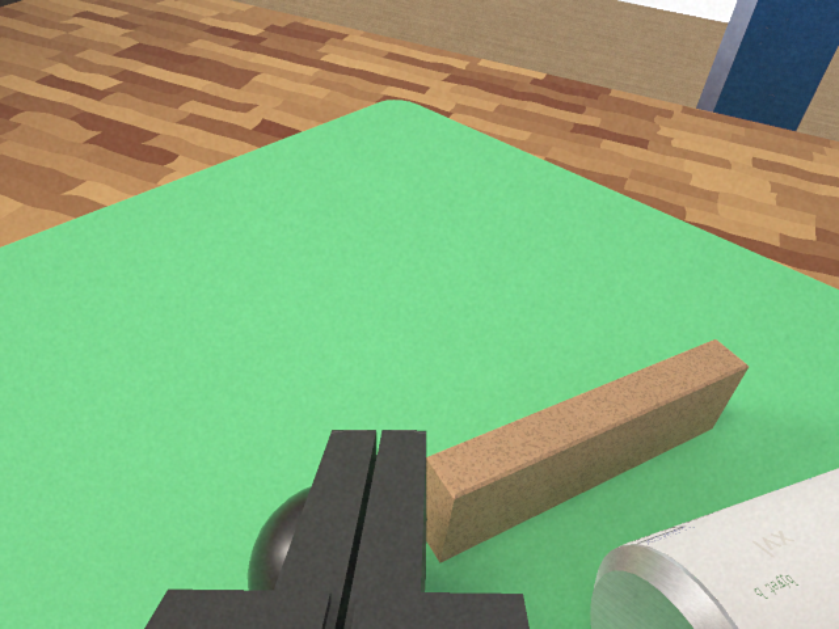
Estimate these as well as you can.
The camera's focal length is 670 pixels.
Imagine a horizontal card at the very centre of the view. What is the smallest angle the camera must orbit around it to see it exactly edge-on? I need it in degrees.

41

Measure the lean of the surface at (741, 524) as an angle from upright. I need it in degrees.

52

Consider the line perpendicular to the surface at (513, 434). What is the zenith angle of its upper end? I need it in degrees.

0

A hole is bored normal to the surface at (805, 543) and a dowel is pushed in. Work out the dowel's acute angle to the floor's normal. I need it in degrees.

15

